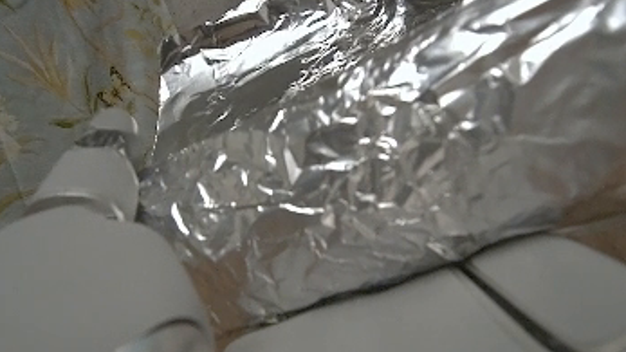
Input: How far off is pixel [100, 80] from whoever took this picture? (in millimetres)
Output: 609 millimetres
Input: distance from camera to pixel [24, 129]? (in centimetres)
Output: 46.6 centimetres
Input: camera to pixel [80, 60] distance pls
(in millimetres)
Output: 582 millimetres
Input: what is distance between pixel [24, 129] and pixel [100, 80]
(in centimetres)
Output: 16.7 centimetres
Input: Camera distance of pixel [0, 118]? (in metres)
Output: 0.442 metres
